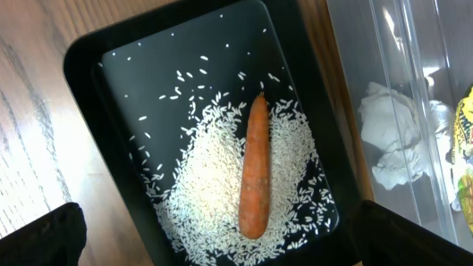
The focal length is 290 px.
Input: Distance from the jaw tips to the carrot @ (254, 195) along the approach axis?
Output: Approx. 12.7 centimeters.
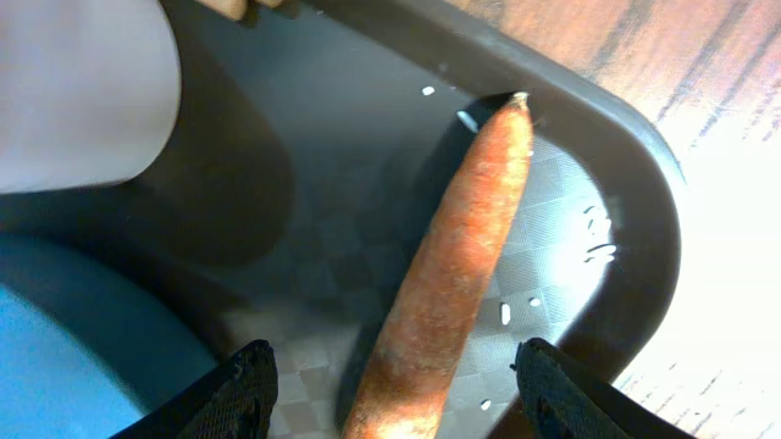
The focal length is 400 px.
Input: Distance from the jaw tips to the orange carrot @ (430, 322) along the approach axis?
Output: Approx. 1.0 centimeters.
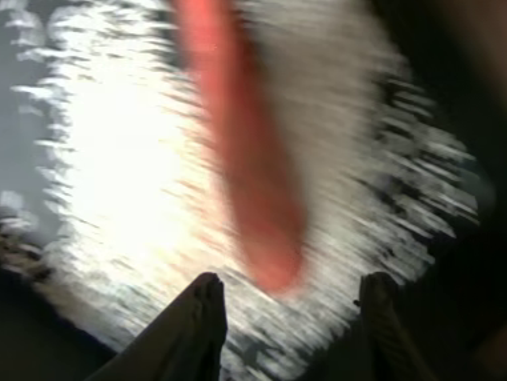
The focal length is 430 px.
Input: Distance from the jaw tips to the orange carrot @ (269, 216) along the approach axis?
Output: Approx. 5.2 centimeters.
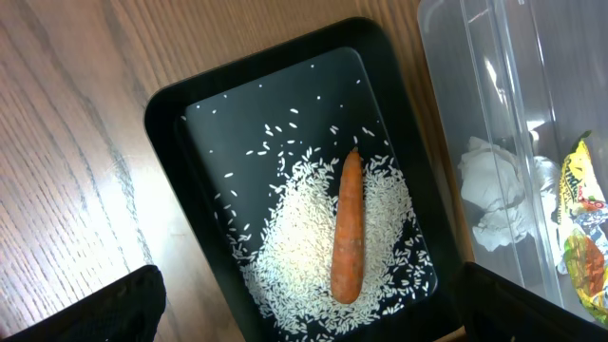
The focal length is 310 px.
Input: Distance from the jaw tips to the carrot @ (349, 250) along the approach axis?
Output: Approx. 13.0 centimeters.
